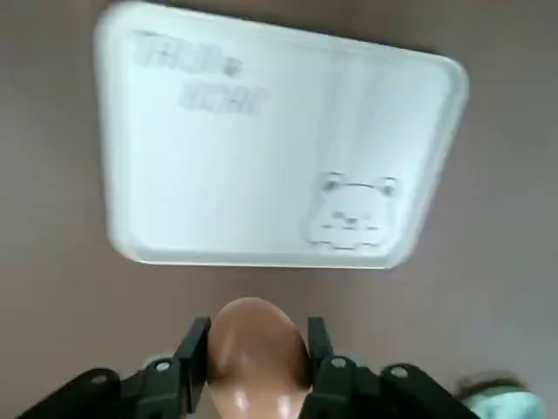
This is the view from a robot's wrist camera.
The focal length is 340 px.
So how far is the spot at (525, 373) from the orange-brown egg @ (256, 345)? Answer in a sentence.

The spot at (525, 373) and the orange-brown egg @ (256, 345) sit about 615mm from each other.

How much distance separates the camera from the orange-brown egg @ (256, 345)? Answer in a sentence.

The camera is separated from the orange-brown egg @ (256, 345) by 132mm.

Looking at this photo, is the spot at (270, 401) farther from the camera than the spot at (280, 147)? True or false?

false

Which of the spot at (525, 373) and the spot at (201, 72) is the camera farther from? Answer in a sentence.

From the camera's viewpoint, the farther of the spot at (525, 373) and the spot at (201, 72) is the spot at (525, 373).

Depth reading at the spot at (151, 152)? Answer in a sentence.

The depth of the spot at (151, 152) is 294mm.

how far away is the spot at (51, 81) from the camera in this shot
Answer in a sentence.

Measured from the camera, the spot at (51, 81) is 261mm away.

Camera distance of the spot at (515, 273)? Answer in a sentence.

The spot at (515, 273) lies at roughly 439mm from the camera.

